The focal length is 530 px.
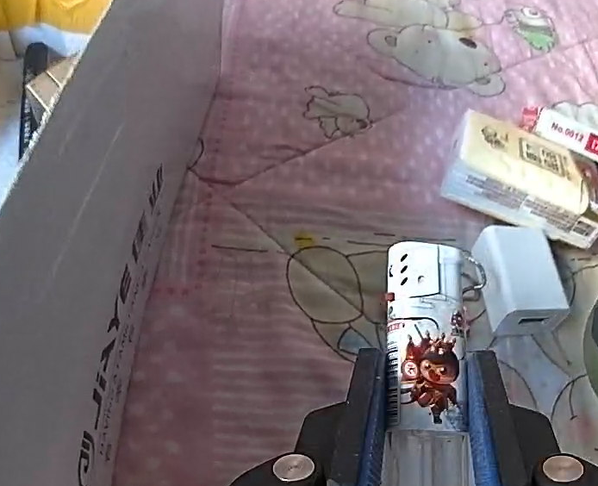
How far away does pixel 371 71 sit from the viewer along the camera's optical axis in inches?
11.37

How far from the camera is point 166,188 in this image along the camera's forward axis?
0.202 metres

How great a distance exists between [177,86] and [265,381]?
11.3 centimetres

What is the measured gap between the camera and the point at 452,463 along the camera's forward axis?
0.341 feet

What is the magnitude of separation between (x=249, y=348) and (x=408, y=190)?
107 mm

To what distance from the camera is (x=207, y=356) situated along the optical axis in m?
0.197

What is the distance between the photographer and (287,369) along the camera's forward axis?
0.645 ft

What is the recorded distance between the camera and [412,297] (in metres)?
0.122

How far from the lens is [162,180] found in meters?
0.191

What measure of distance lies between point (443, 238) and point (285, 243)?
7.2 centimetres

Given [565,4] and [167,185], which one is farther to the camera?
[565,4]

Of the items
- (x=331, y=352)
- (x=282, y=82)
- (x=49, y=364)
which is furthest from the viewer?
(x=282, y=82)

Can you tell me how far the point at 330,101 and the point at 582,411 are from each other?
0.196m

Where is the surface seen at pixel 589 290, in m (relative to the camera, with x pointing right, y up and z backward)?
(0.139, -0.024, -0.226)

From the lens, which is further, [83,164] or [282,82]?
[282,82]

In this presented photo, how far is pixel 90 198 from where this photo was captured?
4.80 inches

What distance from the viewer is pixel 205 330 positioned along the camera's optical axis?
201mm

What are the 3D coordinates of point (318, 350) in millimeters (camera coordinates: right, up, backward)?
(7, -41, -201)

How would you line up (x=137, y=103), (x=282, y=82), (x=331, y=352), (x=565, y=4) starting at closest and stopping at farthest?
(x=137, y=103)
(x=331, y=352)
(x=282, y=82)
(x=565, y=4)

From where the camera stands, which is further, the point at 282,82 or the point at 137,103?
the point at 282,82

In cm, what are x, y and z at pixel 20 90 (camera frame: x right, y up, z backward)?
(-15.7, 7.9, -25.3)

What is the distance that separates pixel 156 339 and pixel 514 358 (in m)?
0.145

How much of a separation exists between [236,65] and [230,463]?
0.203 meters
